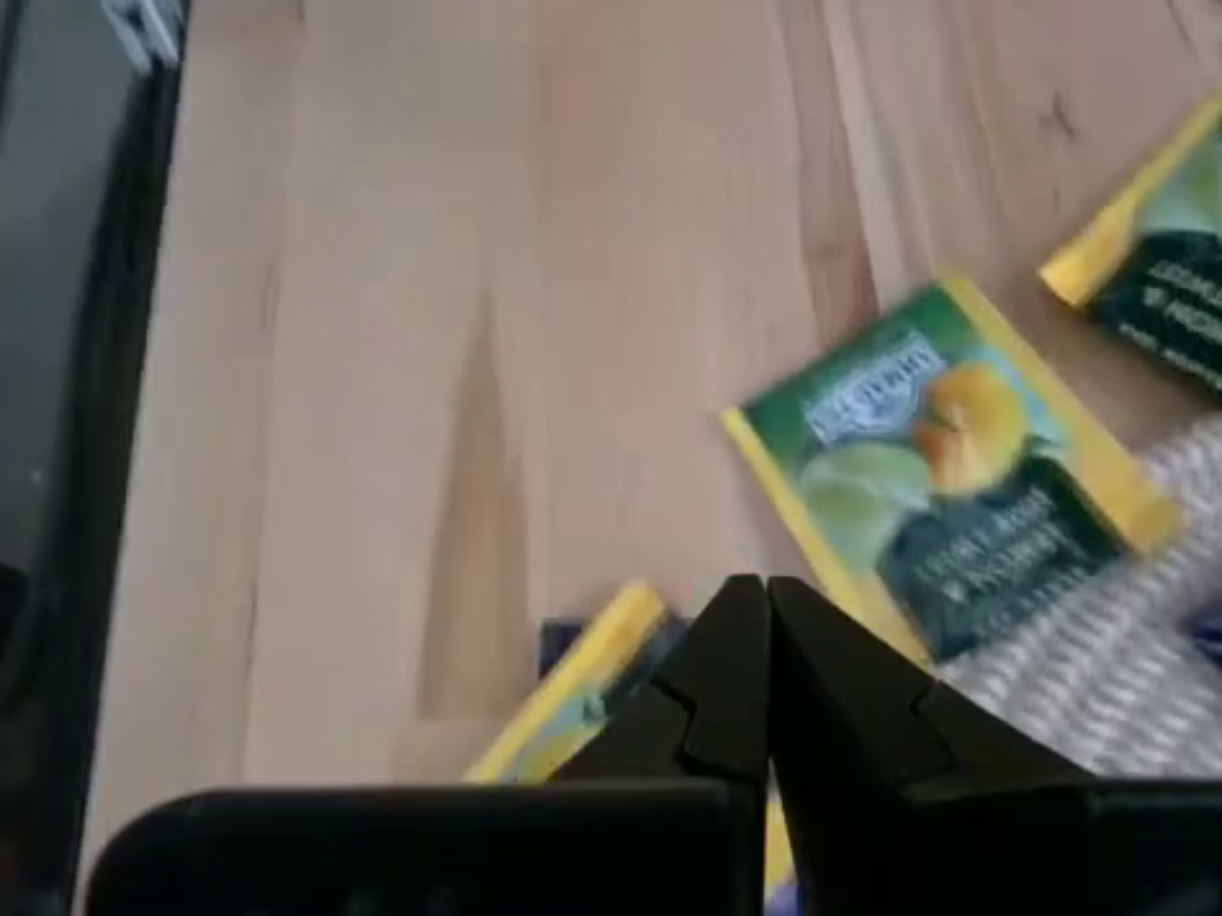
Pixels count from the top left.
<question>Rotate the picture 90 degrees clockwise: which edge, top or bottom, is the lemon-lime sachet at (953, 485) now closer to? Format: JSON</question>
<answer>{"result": "bottom"}</answer>
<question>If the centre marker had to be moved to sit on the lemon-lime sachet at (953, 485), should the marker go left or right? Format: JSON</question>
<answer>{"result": "right"}</answer>
